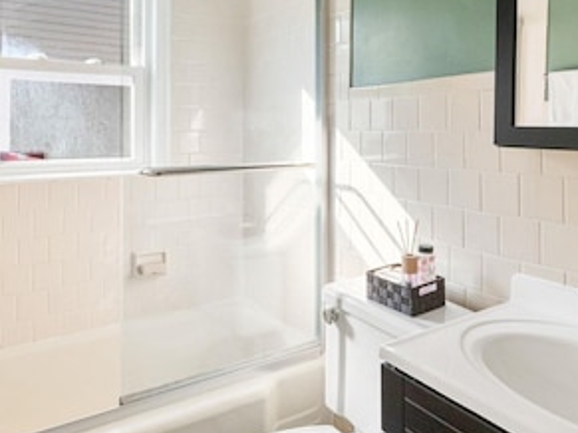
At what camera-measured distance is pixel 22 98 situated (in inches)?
82.0

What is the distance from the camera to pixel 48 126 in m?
2.16

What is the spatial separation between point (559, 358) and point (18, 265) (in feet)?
6.90

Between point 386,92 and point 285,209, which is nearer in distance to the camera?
point 386,92

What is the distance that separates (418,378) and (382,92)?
1016mm

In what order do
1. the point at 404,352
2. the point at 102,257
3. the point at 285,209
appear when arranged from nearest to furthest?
the point at 404,352 → the point at 285,209 → the point at 102,257

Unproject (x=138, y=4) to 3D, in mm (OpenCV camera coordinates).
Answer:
(-622, -880, 1907)

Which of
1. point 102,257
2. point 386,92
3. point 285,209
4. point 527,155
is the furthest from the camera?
point 102,257

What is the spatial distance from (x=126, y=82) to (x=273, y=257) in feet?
3.37

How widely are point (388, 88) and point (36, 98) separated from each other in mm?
1535

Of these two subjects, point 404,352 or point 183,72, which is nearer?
point 404,352

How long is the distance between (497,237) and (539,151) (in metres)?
0.27

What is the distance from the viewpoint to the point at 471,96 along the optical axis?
1.39m

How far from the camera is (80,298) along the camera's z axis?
2.38m

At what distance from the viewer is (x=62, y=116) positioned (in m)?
2.17

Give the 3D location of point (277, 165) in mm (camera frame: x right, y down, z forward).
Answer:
(-48, -221, 1981)

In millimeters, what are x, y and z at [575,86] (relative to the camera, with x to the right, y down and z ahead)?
(658, -306, 1097)

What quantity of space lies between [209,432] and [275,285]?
0.58 m

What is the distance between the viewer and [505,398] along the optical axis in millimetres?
909

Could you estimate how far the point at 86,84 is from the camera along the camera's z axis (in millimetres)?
2164

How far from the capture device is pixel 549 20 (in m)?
1.13

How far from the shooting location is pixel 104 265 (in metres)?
2.42

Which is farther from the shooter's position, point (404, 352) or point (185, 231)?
point (185, 231)
